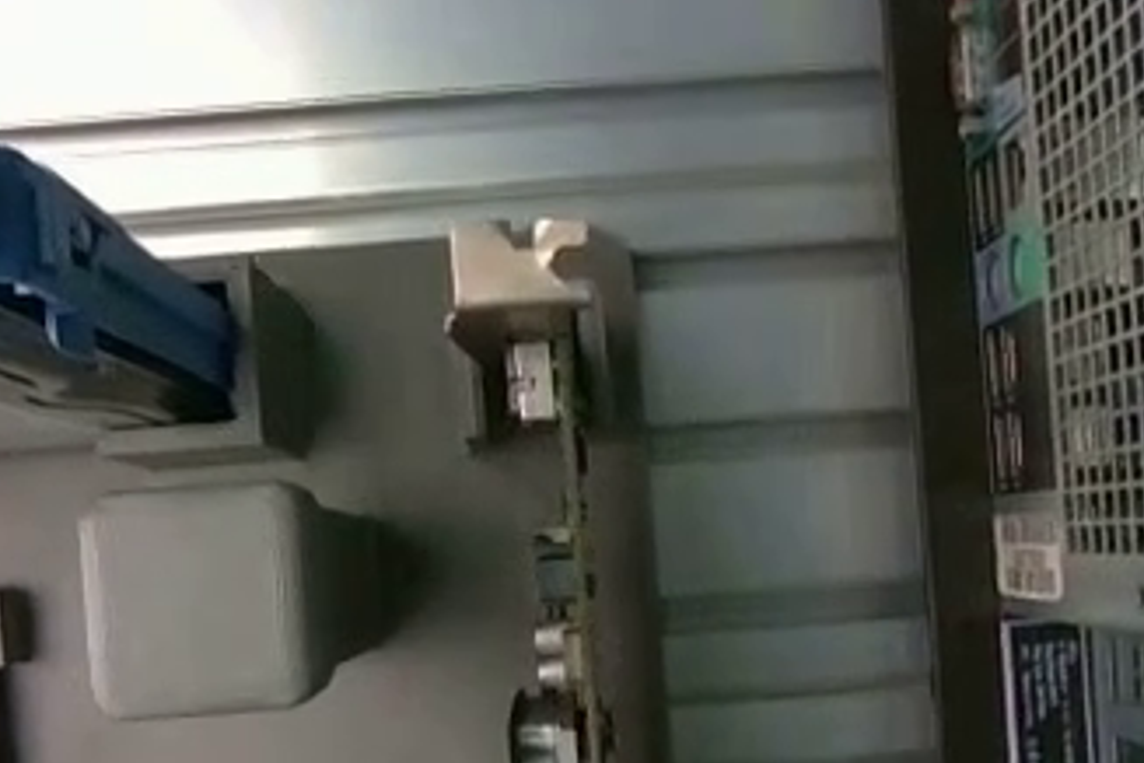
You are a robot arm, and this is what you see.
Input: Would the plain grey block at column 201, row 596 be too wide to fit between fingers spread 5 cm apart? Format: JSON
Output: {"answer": false}
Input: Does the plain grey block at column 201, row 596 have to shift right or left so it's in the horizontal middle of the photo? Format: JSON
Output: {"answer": "right"}
